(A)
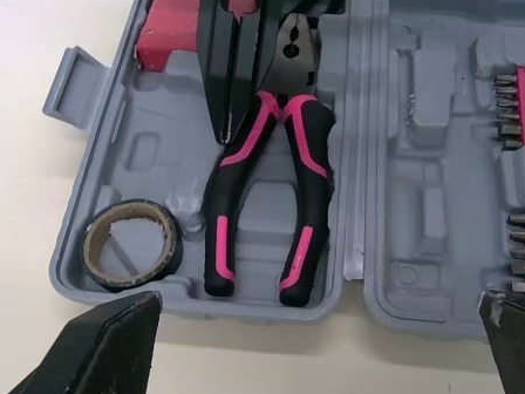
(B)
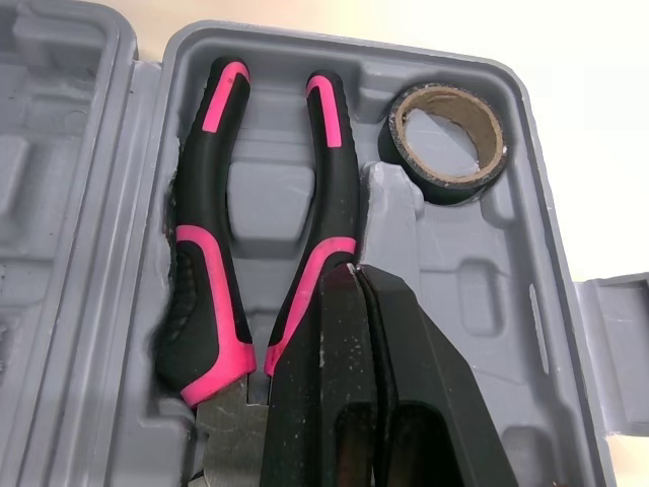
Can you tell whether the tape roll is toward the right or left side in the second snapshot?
right
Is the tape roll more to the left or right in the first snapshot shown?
left
